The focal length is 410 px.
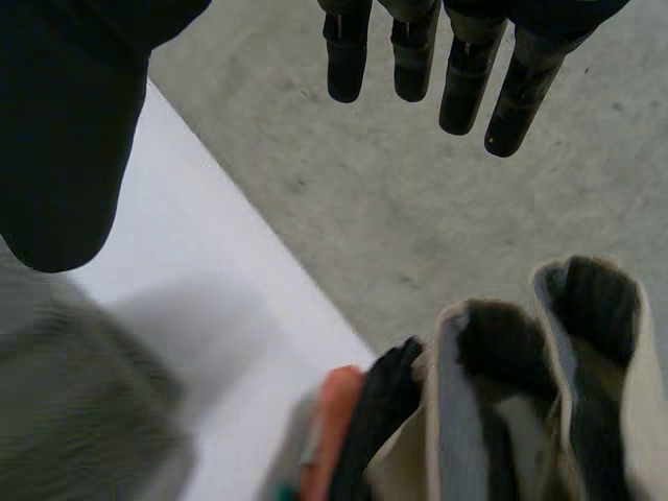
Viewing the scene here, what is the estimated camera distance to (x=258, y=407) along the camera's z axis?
1.002 ft

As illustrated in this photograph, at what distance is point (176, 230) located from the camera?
1.244 feet

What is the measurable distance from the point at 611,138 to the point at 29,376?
0.613 metres

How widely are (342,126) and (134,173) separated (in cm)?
29.0

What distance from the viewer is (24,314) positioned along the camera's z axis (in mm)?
205

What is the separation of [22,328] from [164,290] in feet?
0.364

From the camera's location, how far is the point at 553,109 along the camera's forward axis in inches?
20.20

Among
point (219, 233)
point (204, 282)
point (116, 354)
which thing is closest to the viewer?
point (116, 354)

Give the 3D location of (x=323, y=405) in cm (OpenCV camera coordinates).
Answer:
(-0.5, 11.1, 28.8)

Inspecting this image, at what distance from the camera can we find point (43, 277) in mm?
228

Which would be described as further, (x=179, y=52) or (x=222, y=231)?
(x=179, y=52)

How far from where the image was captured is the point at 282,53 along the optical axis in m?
0.569

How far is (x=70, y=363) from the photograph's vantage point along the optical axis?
0.684ft

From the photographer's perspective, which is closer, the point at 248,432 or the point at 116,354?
the point at 116,354

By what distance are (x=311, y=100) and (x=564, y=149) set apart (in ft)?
1.104

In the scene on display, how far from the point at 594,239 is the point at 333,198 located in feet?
1.136

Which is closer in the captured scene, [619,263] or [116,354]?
[116,354]

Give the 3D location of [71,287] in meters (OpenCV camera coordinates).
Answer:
(-0.152, 0.024, 0.239)

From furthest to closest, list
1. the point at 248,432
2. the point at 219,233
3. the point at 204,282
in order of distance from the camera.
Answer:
the point at 219,233 > the point at 204,282 > the point at 248,432

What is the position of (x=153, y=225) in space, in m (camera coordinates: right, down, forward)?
(-0.151, -0.018, 0.352)

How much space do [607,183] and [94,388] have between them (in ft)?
1.907

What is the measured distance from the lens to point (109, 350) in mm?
232

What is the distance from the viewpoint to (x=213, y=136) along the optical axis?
606 mm
